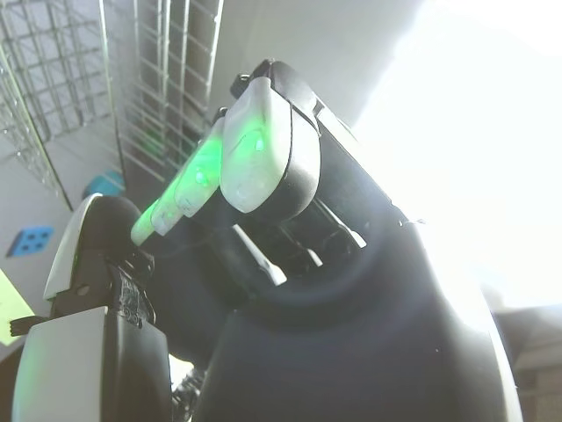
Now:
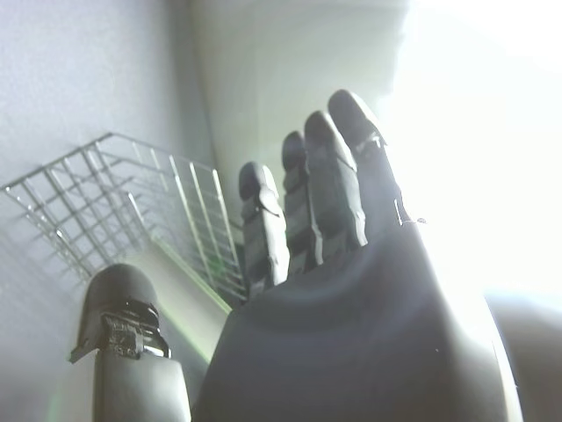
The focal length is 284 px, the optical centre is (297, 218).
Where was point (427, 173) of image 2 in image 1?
[417, 112]
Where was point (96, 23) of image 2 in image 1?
out of view
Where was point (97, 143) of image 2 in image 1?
out of view
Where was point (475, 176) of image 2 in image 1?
[458, 130]
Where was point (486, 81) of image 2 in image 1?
[515, 28]
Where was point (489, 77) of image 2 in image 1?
[520, 25]
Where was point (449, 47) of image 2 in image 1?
out of view
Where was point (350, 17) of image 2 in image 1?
out of view
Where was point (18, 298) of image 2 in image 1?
out of view
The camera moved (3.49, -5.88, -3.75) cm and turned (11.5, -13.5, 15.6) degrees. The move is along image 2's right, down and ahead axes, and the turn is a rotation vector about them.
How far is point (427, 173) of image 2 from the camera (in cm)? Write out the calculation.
In image 1: (417, 112)
Lens distortion: small
Corrected for the turn = (417, 112) rotated by (-11.5, 13.5, -15.6) degrees = (464, 125)
Shift in y = 125 - 173 = -48 px
Pixels from centre = 125 - 218 = -93 px
Depth = (focal length * move down - pixels from centre * move ahead) / shift = (284 * (-5.88) - (-93) * (-3.75)) / (-48) = (-1669.92 - 348.75) / (-48) = -2018.67 / (-48) = 42.1 cm
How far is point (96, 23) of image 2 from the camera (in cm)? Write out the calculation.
In image 1: out of view, so can't triangulate
Depth by eye ~ 26.7 cm
